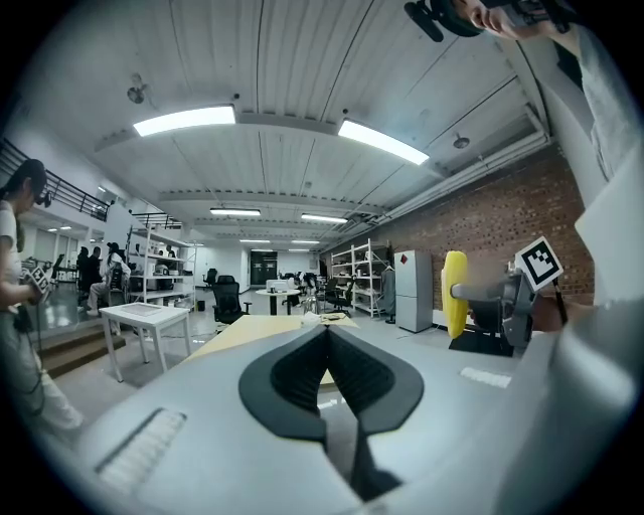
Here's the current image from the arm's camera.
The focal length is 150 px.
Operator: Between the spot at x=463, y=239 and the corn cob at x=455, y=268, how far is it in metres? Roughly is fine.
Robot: 2.8
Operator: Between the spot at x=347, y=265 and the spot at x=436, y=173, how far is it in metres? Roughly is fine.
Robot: 3.6
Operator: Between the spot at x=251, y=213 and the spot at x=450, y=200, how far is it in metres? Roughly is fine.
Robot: 4.1
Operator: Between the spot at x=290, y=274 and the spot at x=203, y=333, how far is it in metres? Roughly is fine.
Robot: 3.4
